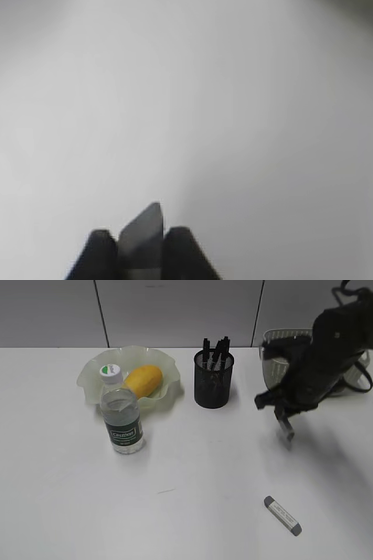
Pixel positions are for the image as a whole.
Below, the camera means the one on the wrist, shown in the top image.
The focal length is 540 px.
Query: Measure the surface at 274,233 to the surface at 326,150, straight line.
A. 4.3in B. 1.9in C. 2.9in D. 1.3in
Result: D. 1.3in
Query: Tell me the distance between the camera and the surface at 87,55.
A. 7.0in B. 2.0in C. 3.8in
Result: A. 7.0in
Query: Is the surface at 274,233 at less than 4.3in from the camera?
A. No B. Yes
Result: A. No
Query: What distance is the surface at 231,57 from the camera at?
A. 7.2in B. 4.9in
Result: A. 7.2in
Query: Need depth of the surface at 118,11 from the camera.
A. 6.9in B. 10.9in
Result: A. 6.9in
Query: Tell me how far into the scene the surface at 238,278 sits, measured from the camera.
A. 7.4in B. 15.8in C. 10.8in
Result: A. 7.4in
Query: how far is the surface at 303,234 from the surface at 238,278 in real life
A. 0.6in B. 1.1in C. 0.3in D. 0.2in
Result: B. 1.1in
